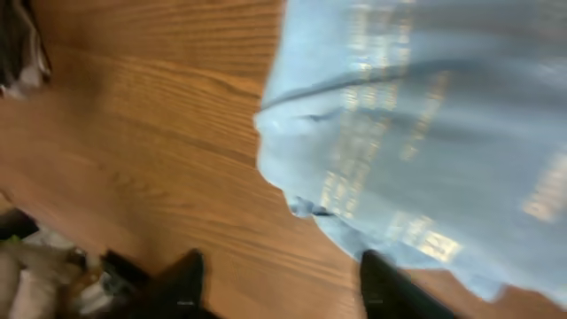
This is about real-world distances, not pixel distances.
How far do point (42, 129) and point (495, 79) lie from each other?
1.940 ft

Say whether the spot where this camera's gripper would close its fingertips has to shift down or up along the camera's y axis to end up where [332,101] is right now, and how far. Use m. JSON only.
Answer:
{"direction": "up", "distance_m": 0.076}

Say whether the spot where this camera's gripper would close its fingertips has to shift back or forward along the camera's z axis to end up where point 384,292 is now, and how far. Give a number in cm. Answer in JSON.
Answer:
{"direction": "back", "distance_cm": 2.1}

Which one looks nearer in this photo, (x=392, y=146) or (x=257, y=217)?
(x=392, y=146)

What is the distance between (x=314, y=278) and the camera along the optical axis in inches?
11.77

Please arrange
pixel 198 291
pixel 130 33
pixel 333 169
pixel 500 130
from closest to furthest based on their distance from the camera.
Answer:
pixel 198 291
pixel 500 130
pixel 333 169
pixel 130 33

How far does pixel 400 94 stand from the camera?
18.9 centimetres

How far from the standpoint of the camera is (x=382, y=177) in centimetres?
21.0

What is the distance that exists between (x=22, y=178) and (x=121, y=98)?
466 millimetres

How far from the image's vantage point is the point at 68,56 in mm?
349

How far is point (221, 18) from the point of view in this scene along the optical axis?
0.229 m

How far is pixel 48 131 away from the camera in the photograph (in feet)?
1.498

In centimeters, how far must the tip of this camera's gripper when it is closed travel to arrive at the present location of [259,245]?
23.4

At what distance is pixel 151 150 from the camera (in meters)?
0.345

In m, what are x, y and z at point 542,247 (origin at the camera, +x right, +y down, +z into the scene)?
(0.164, 0.056, 0.179)

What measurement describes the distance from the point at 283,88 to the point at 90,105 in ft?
0.937

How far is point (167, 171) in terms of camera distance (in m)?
0.345

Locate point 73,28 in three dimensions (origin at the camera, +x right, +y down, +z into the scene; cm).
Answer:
(-23.7, -14.8, 32.4)

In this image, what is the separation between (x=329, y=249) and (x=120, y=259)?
0.431m

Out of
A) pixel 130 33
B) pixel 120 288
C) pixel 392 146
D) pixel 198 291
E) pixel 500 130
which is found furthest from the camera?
pixel 120 288

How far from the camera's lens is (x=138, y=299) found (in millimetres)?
61

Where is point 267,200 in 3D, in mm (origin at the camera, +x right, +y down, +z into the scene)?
(-14, 42, 287)

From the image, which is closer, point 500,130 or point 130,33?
point 500,130

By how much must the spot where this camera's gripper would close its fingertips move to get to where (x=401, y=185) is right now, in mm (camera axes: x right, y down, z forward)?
(87, -15, 111)

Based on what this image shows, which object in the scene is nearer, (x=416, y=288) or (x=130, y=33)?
(x=416, y=288)

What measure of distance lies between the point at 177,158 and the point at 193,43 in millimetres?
131

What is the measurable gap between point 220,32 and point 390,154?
0.166 m
